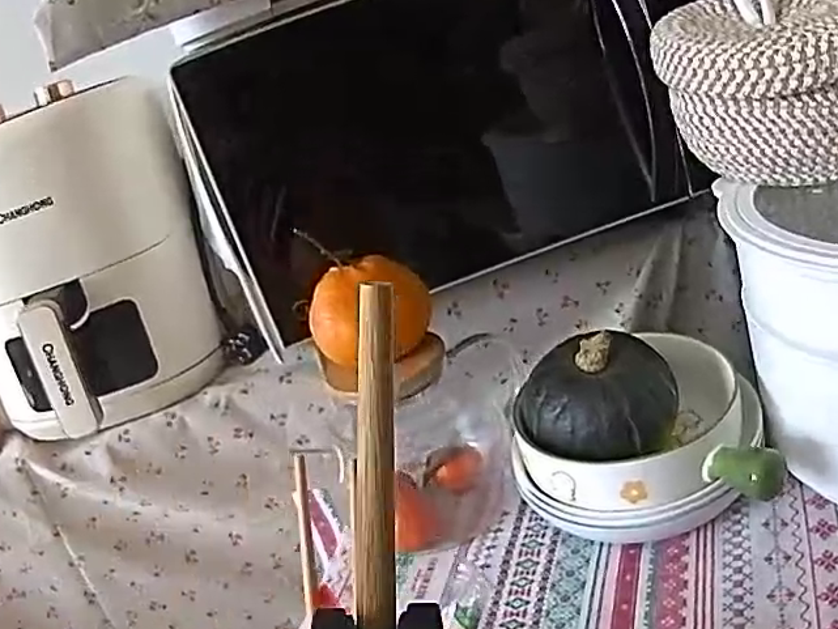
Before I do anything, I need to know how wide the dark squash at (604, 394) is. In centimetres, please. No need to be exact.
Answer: approximately 10 cm
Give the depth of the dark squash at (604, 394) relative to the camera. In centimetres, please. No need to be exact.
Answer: approximately 47 cm
